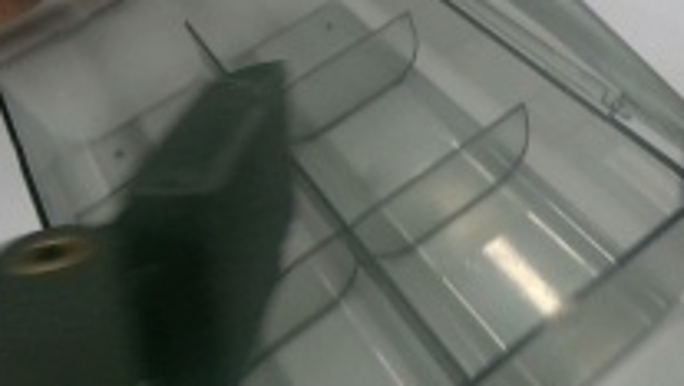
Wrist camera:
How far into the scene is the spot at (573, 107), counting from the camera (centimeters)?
Roughly 21.9 cm.
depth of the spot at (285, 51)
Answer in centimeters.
Maybe 27.6 cm.
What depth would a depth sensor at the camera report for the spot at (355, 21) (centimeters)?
About 27.5 cm from the camera.
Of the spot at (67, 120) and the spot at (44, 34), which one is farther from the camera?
The spot at (44, 34) is further.
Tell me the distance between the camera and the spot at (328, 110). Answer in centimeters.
I'd say 24.9 cm.
